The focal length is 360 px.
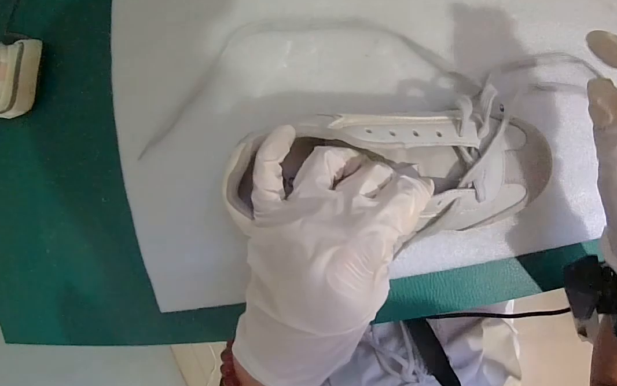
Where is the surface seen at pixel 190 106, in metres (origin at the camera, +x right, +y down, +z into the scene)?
(-0.099, -0.072, 0.278)

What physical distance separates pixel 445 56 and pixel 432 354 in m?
0.324

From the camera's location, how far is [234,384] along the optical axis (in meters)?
0.197

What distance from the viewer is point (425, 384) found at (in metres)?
0.333

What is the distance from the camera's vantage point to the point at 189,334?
1.059ft

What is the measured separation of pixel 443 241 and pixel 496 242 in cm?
4.7

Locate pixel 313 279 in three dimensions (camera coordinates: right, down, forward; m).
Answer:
(0.002, 0.041, 0.165)

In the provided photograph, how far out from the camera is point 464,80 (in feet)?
0.821

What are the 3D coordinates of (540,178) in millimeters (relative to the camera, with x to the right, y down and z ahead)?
(164, -14, 216)

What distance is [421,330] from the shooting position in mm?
401

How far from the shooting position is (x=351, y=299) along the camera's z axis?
165 mm

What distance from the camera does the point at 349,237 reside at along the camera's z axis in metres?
0.159

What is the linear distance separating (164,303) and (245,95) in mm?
203

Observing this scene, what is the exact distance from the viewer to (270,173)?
19.7cm

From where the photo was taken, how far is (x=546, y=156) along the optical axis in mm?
213
